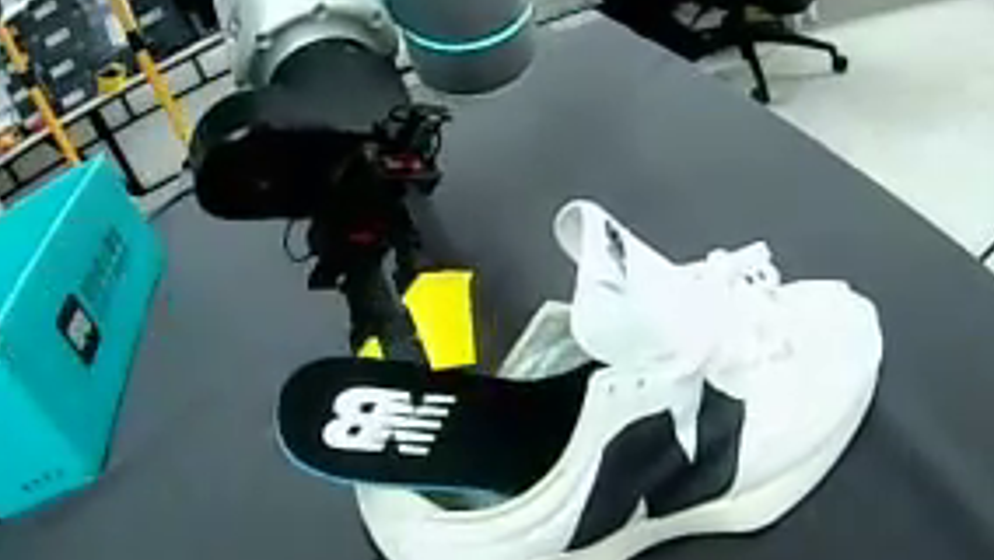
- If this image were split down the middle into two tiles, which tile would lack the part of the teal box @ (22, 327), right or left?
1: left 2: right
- 2
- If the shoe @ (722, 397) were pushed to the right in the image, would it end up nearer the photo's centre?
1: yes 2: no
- 2
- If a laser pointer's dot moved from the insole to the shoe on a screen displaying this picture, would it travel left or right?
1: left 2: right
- 2
